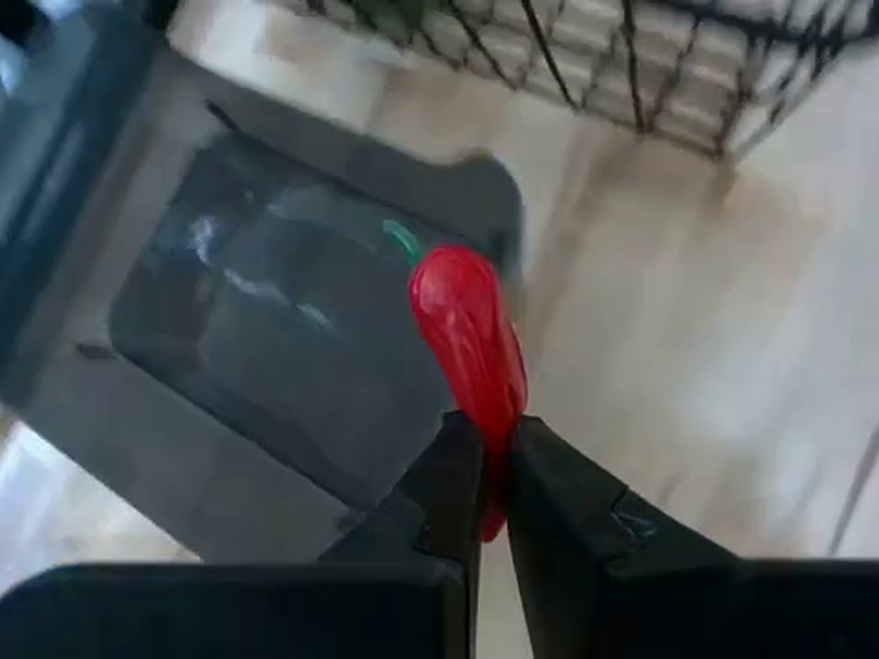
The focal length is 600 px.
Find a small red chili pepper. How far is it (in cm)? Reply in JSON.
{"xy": [467, 348], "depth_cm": 10.1}
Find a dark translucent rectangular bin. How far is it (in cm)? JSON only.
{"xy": [244, 330], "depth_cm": 26.6}
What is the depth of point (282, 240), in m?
0.268
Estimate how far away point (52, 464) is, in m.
0.283
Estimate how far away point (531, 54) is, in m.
0.251
